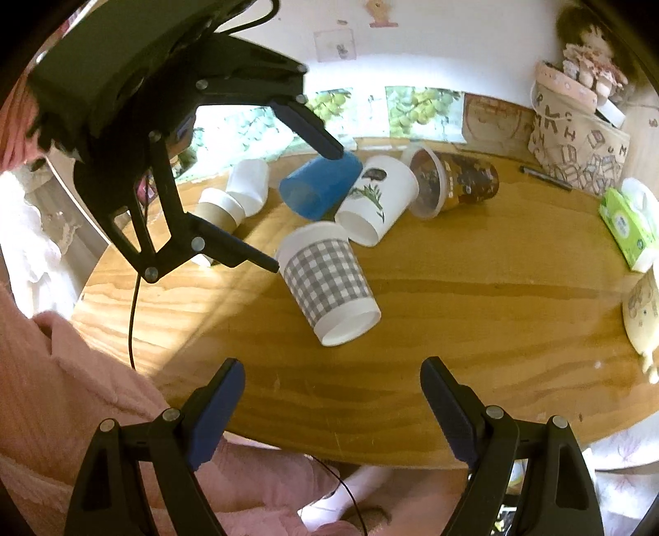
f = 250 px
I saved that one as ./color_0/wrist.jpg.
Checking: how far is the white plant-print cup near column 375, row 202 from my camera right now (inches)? The white plant-print cup near column 375, row 202 lies at roughly 9.2 in from the camera.
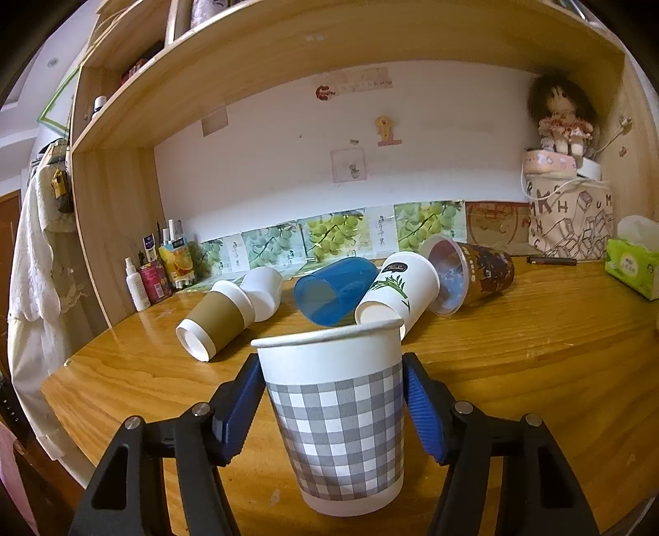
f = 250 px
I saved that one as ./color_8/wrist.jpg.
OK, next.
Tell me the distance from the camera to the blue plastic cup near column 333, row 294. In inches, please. Relative to the camera, the blue plastic cup near column 333, row 294 sits at a depth of 10.8 in.
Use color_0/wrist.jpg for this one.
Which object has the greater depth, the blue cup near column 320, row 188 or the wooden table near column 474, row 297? Between the blue cup near column 320, row 188 and the wooden table near column 474, row 297, the one lying at greater depth is the blue cup.
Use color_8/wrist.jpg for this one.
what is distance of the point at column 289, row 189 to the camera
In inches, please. The point at column 289, row 189 has a depth from the camera of 20.6 in.
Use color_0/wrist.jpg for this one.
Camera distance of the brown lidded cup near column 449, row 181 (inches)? The estimated depth of the brown lidded cup near column 449, row 181 from the camera is 8.8 in.
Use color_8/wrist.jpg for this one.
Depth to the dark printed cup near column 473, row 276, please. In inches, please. Seen from the camera, the dark printed cup near column 473, row 276 lies at a depth of 9.0 in.
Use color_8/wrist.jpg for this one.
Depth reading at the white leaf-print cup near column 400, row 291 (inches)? The distance between the lens and the white leaf-print cup near column 400, row 291 is 8.8 in.
